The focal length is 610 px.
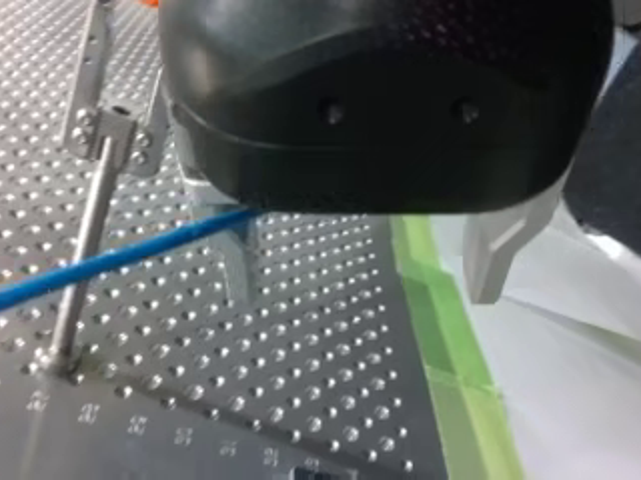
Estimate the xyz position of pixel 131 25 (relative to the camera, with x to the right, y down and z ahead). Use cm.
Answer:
(-19.2, -21.8, 62.5)

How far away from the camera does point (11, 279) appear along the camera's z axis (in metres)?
0.289

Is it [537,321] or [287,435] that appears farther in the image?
[537,321]

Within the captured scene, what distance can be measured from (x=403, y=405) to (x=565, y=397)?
0.470 ft

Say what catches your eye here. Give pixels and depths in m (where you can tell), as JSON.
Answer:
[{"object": "cable", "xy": [69, 281]}, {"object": "metal bracket", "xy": [107, 131], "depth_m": 0.202}]

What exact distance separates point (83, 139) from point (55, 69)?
32.3 centimetres

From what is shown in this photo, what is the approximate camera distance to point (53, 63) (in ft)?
1.599

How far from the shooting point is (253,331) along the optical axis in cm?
32.9

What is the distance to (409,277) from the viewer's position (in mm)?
448

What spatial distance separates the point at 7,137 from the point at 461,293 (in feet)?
1.078

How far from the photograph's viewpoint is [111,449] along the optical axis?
0.240m

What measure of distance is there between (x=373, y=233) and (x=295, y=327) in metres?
0.153

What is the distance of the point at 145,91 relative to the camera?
0.516 m

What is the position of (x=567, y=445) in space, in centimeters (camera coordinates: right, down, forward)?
(15.0, 12.5, 36.7)

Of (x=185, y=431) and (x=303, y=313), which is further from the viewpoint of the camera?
(x=303, y=313)

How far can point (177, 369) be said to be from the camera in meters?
0.288

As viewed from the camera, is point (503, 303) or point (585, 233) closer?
point (503, 303)

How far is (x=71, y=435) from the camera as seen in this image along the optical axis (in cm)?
23.8
